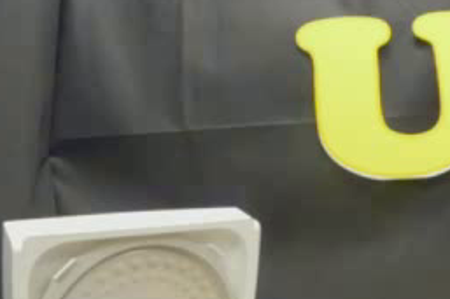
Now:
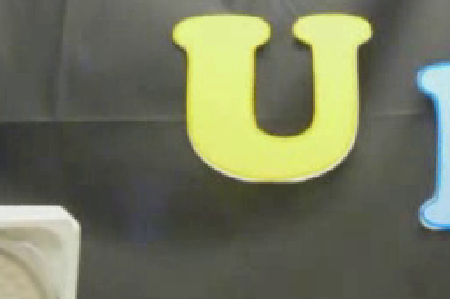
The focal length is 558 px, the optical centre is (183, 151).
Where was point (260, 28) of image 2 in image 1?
[380, 29]
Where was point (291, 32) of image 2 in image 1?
[410, 31]
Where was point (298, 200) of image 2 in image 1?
[430, 195]
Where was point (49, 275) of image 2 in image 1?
[231, 276]
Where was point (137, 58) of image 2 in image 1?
[260, 64]
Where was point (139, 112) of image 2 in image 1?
[267, 117]
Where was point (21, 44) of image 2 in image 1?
[142, 56]
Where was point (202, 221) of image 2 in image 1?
[335, 221]
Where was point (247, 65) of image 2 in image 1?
[371, 65]
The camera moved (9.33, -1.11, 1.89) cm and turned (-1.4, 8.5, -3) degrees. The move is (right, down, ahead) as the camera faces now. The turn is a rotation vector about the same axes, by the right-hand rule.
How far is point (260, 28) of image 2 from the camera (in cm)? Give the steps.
Match in image 1: (380, 29)
Lens distortion: too large to triangulate
Depth ~ 97.8 cm
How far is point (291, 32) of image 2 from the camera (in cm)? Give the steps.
Match in image 1: (410, 31)
Lens distortion: too large to triangulate
Depth ~ 96.1 cm
